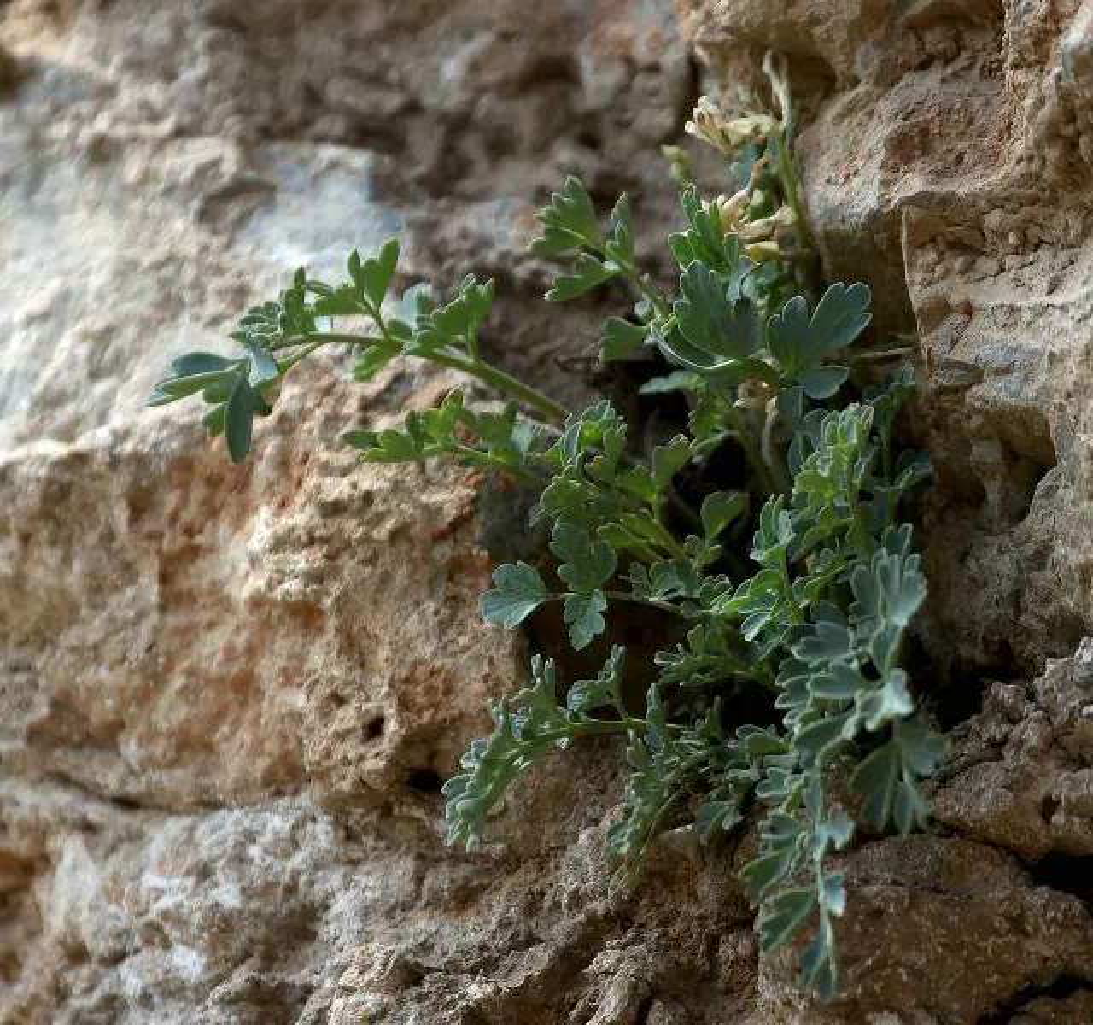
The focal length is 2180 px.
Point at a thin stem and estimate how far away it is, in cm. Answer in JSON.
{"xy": [441, 361], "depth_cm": 52.1}
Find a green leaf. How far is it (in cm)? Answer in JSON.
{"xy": [714, 316], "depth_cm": 47.9}
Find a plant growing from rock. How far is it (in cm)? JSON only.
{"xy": [634, 528], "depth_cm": 50.7}
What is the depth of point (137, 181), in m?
0.661
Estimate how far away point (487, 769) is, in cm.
48.1
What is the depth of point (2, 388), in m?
0.637
